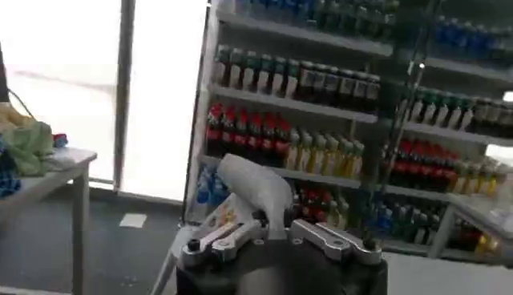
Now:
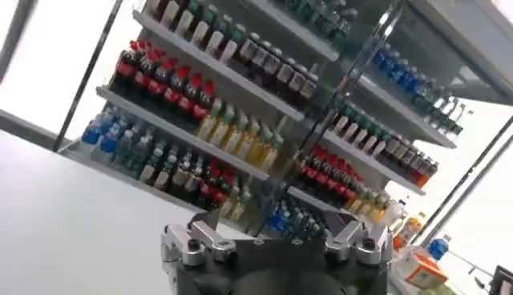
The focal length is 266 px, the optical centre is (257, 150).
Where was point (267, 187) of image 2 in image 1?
[362, 193]
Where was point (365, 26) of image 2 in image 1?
[409, 10]
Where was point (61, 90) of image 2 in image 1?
[160, 162]
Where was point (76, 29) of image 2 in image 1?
[158, 110]
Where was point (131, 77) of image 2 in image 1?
[219, 138]
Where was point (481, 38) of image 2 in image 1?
out of view
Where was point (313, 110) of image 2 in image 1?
[385, 108]
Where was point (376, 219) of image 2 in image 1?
[489, 192]
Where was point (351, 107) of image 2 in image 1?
[422, 91]
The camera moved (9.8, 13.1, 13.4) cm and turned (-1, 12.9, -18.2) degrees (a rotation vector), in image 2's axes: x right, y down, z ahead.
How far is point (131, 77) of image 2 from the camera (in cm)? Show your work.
Same point in image 1: (219, 138)
Lens distortion: small
Without the rotation = (219, 138) rotated by (1, -12.9, 18.2) degrees = (163, 111)
Parallax in y = 111 − 77 = 34 px
Pixels from centre = 111 − 150 = -39 px
Depth = (focal length × move down − pixels from centre × move ahead) / parallax = (266 × 13.1 − (-39) × 13.4) / 34 = (3484.6 − (-522.6)) / 34 = 4007.2 / 34 = 117.9 cm
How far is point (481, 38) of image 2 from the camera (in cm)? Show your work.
Same point in image 1: out of view, so can't triangulate
Depth by eye ≈ 138.2 cm
